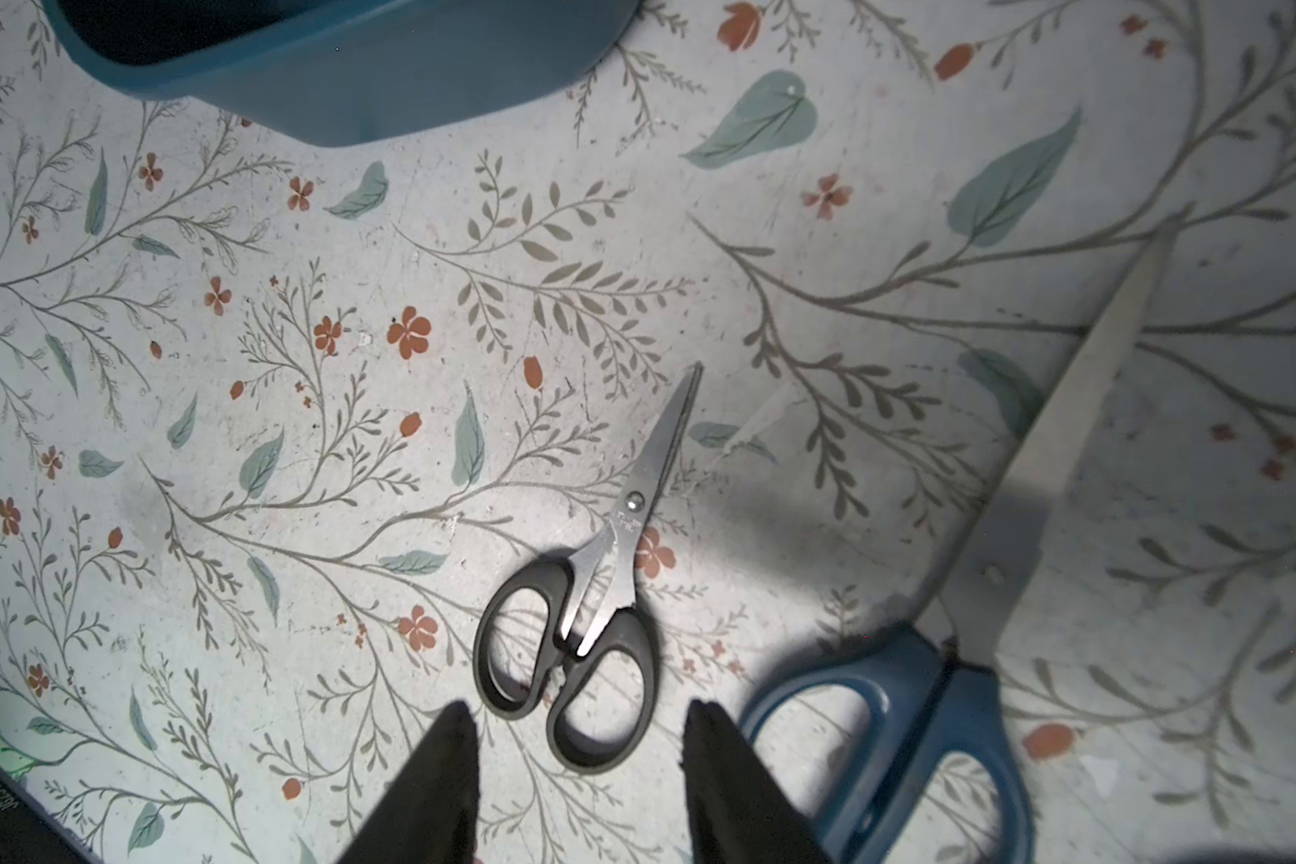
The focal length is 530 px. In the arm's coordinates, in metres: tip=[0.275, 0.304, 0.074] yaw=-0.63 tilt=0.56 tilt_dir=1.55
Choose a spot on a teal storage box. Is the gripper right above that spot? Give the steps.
Teal storage box: at (351, 55)
Where the gripper would land: (665, 611)
Error right in the image: about -0.056 m
Error up in the image: about 0.125 m
Image right, in the arm's axes = (cos(yaw), sin(yaw)) = (cos(-0.63), sin(-0.63)) = (0.808, -0.589)
Image up, in the arm's axes = (-sin(yaw), cos(yaw)) = (0.589, 0.808)
Move = error right * image right + error up * image up = -0.056 * (0.808, -0.589) + 0.125 * (0.589, 0.808) = (0.028, 0.134) m
New position = tip + move = (0.275, 0.304) + (0.028, 0.134) = (0.303, 0.438) m
Length of the move = sqrt(0.028^2 + 0.134^2) = 0.137 m
Lined up (within 0.02 m)? 0.137 >= 0.02, so no
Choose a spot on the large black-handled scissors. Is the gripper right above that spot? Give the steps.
Large black-handled scissors: at (592, 625)
Where the gripper would land: (665, 611)
Error right in the image: about -0.021 m
Error up in the image: about -0.005 m
Image right, in the arm's axes = (cos(yaw), sin(yaw)) = (cos(-0.63), sin(-0.63)) = (0.808, -0.589)
Image up, in the arm's axes = (-sin(yaw), cos(yaw)) = (0.589, 0.808)
Move = error right * image right + error up * image up = -0.021 * (0.808, -0.589) + (-0.005) * (0.589, 0.808) = (-0.020, 0.008) m
New position = tip + move = (0.275, 0.304) + (-0.020, 0.008) = (0.255, 0.312) m
Length of the move = sqrt((-0.020)^2 + 0.008^2) = 0.022 m
Lined up (within 0.02 m)? 0.022 >= 0.02, so no
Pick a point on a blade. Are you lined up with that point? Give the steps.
Blade: at (996, 563)
Where the gripper would land: (665, 611)
Error right in the image: about 0.079 m
Error up in the image: about 0.022 m
Image right, in the arm's axes = (cos(yaw), sin(yaw)) = (cos(-0.63), sin(-0.63)) = (0.808, -0.589)
Image up, in the arm's axes = (-sin(yaw), cos(yaw)) = (0.589, 0.808)
Move = error right * image right + error up * image up = 0.079 * (0.808, -0.589) + 0.022 * (0.589, 0.808) = (0.077, -0.029) m
New position = tip + move = (0.275, 0.304) + (0.077, -0.029) = (0.352, 0.275) m
Length of the move = sqrt(0.077^2 + (-0.029)^2) = 0.082 m
Lined up (within 0.02 m)? 0.082 >= 0.02, so no
